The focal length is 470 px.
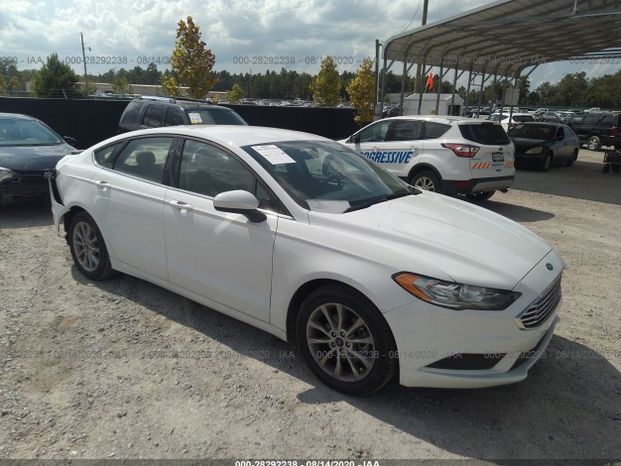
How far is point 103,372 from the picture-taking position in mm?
3207

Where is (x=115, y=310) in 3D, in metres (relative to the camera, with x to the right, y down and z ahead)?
(-1.70, 0.68, 4.07)

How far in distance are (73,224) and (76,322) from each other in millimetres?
1179

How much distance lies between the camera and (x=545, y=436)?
8.92ft

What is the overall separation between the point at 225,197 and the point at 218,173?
51 centimetres

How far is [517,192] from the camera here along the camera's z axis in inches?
434

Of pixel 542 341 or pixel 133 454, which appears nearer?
pixel 133 454

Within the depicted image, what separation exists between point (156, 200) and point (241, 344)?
1337mm

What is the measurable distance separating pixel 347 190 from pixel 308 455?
1856 millimetres

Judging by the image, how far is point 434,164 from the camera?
8.30 meters

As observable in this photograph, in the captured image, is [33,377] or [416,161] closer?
[33,377]

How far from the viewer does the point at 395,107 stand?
120 ft

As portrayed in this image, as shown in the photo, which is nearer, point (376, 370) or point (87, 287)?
point (376, 370)

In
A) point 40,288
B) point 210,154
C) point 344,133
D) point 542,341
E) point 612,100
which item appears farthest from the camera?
point 612,100

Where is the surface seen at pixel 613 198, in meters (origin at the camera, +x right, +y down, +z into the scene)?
(6.91, -0.78, 10.66)

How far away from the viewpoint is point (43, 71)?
38717 mm

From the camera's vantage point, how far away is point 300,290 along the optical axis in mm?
3009

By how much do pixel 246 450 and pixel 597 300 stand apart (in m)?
3.84

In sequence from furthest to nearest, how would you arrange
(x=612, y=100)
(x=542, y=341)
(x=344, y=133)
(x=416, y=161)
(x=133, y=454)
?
(x=612, y=100) → (x=344, y=133) → (x=416, y=161) → (x=542, y=341) → (x=133, y=454)

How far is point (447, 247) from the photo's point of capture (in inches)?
110

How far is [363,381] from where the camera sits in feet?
9.42

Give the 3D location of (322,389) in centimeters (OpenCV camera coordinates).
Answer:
(8, 103, 308)

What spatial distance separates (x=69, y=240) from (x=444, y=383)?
3879mm
